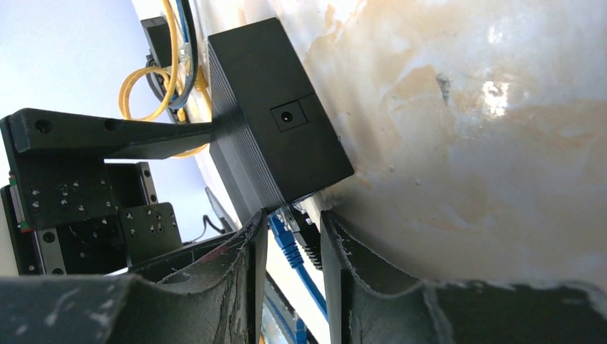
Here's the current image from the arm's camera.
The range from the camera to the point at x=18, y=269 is 15.4cm.
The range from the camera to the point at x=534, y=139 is 5.3cm.
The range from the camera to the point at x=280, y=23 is 11.5cm.
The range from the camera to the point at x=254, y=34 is 11.1cm.
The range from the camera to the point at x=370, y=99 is 8.8cm.
